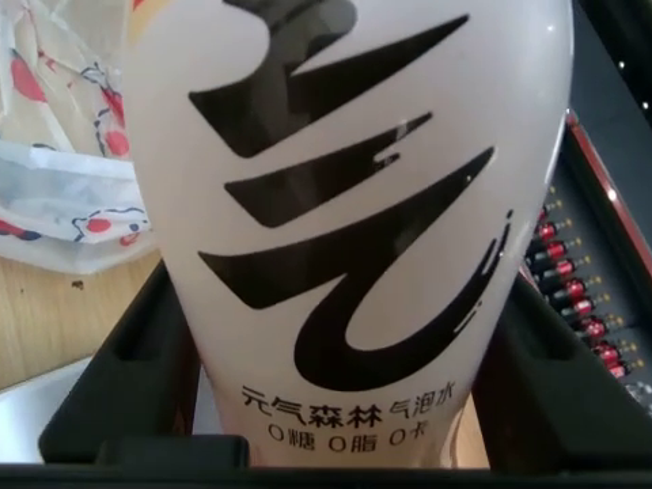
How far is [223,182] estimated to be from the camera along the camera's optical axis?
5.9cm

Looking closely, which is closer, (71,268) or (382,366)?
(382,366)

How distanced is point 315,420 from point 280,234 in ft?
0.125

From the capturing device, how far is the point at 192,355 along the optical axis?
89 mm

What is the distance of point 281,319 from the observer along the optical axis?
0.225 ft

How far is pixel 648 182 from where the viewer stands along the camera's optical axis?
1.736 meters

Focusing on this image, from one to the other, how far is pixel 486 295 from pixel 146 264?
0.233 m

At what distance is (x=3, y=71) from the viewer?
0.221m

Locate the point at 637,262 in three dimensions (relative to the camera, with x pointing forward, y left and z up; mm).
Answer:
(1585, -1059, -63)

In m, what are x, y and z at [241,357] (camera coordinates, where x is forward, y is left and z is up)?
(0.077, 0.015, -0.020)

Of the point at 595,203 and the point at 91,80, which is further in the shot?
the point at 595,203

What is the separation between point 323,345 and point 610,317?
184.2cm

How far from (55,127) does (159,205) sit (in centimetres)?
22.2

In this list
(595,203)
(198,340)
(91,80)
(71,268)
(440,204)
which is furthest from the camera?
(595,203)

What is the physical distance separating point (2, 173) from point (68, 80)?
0.125 meters

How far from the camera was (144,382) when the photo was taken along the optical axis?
0.072 m

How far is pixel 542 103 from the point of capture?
0.060 meters

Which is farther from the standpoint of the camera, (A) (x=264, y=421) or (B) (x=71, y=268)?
(B) (x=71, y=268)

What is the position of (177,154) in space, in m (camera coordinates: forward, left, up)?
(0.060, 0.021, 0.012)

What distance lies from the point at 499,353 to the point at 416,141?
0.168 feet

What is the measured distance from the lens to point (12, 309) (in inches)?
6.74

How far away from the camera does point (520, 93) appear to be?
0.057 meters

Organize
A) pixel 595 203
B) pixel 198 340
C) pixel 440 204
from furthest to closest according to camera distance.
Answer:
1. pixel 595 203
2. pixel 198 340
3. pixel 440 204
